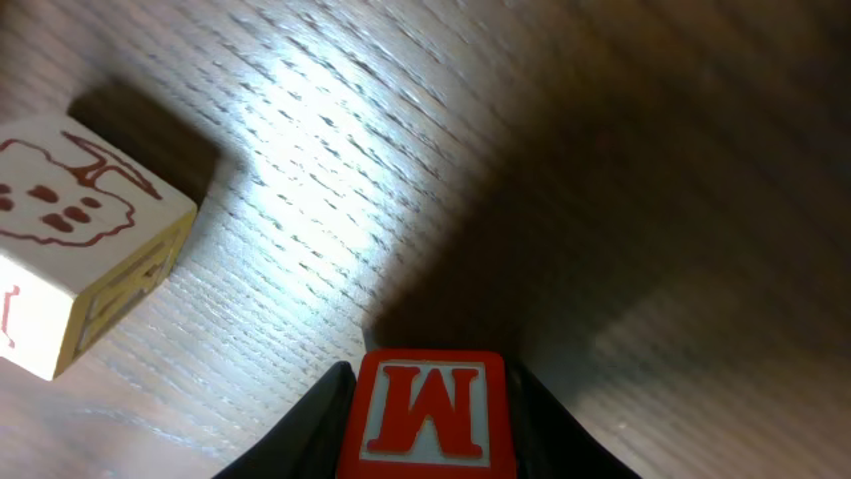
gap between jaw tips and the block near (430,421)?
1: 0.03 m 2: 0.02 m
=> 2
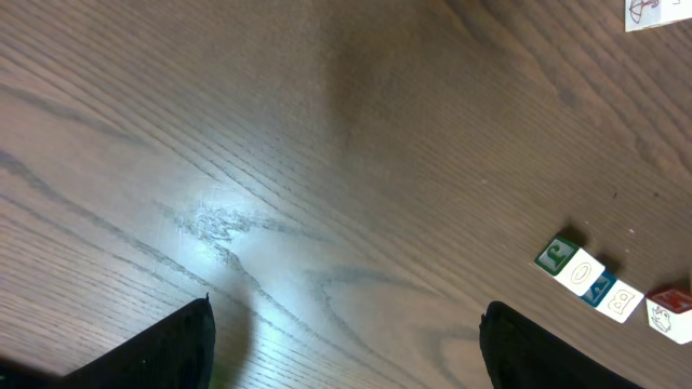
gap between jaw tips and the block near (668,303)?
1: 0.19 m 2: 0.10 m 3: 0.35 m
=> 3
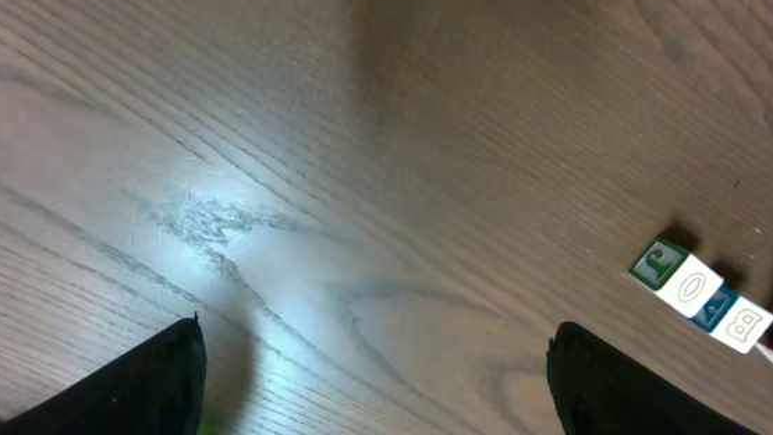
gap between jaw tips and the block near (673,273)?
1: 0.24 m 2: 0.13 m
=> 1
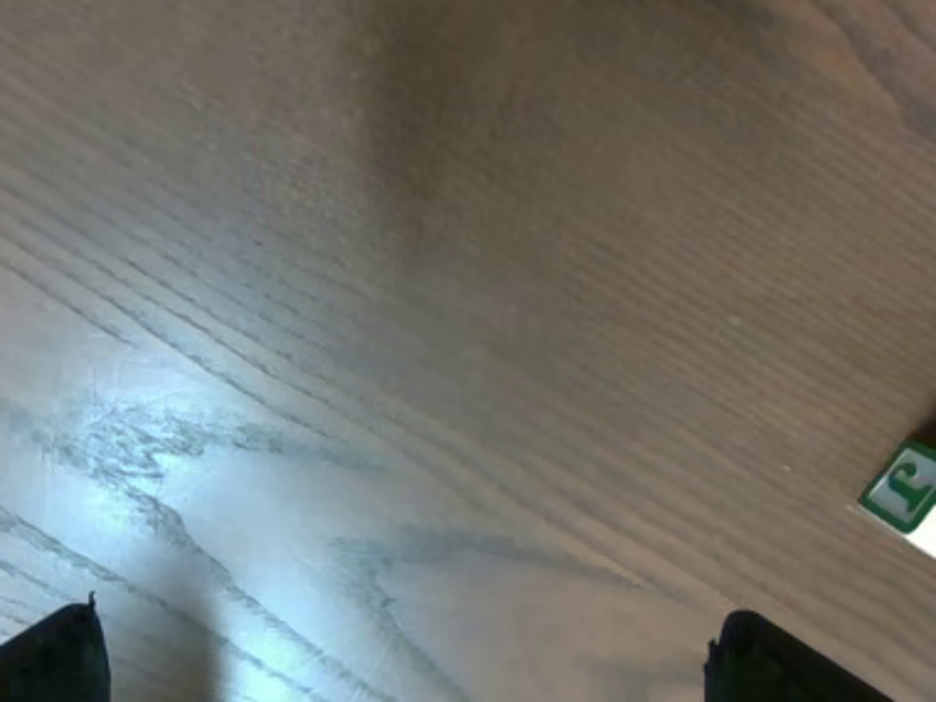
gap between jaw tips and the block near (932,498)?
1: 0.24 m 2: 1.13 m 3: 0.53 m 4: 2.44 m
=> 1
